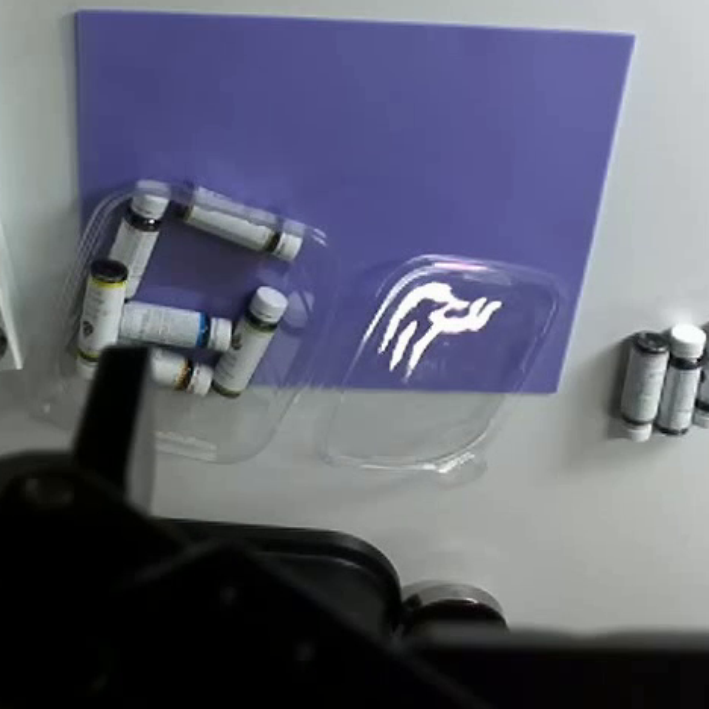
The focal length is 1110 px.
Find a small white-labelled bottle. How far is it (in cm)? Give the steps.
Location: (153, 323)
Endpoints: (120, 320), (233, 332)
Span in pixels = √((233 - 120)² + (332 - 320)²) = 114 px
True span ≈ 7.3 cm
Distance from the camera = focal length · true span / span in pixels = 1110 · 7.3 / 114 = 71.1 cm
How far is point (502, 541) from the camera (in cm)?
84.7
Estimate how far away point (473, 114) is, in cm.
67.1
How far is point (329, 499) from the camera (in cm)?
82.1
